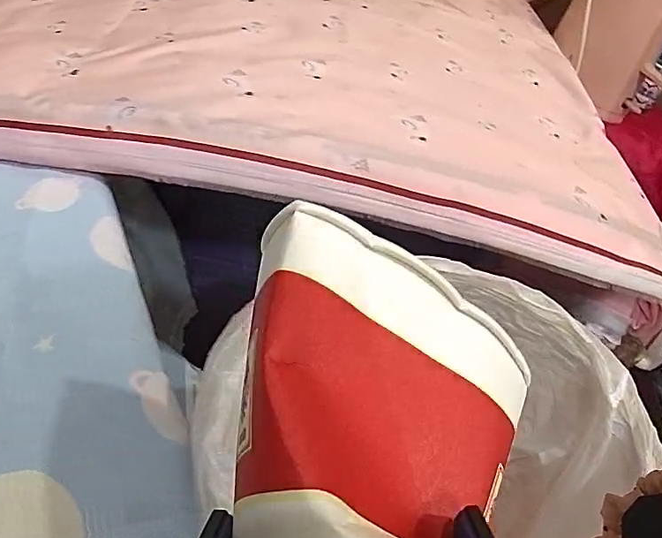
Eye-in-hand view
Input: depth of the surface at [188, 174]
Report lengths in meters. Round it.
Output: 0.31 meters
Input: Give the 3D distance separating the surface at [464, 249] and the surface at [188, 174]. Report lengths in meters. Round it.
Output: 0.18 meters
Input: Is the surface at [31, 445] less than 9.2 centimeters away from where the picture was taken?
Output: nope
